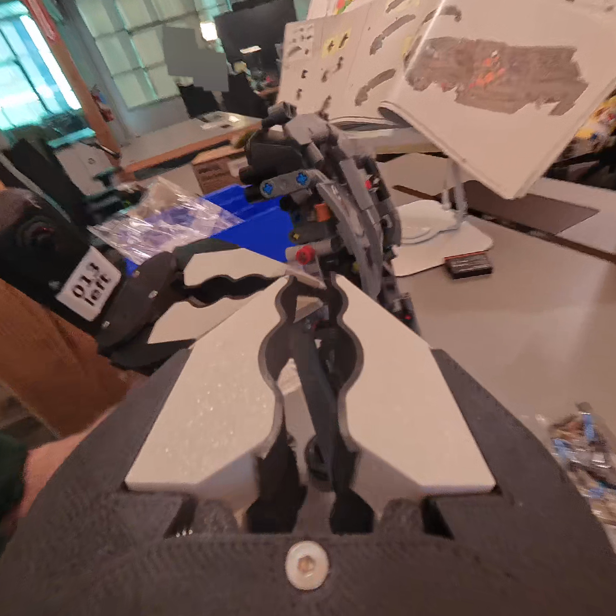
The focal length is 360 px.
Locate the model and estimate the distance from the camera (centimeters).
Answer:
(323,207), 15.1 centimeters

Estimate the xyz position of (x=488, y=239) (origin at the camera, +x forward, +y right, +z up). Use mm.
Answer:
(544, 269, 101)

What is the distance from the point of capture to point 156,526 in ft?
0.19

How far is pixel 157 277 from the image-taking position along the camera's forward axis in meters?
0.23

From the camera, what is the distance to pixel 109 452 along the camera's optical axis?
0.224 feet

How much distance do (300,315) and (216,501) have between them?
107 mm

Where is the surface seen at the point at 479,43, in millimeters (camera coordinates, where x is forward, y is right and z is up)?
(421, 196, 302)

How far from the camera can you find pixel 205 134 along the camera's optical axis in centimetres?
202.9

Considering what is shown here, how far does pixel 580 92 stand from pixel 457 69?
0.13m

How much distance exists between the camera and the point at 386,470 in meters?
0.07

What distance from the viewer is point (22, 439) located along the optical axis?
1.67m

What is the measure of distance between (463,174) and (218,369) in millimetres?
824

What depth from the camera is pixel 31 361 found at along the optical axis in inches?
28.24

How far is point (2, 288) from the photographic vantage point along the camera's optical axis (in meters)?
0.64

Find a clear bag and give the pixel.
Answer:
(164, 222)
